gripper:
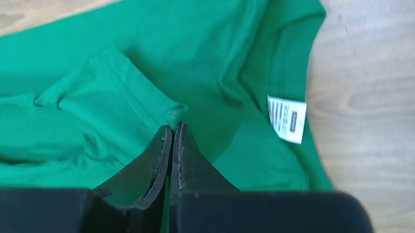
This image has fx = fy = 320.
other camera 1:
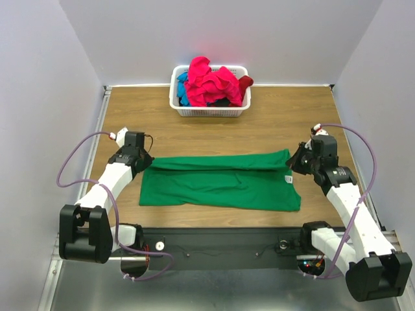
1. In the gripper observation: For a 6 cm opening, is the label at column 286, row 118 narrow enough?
Yep.
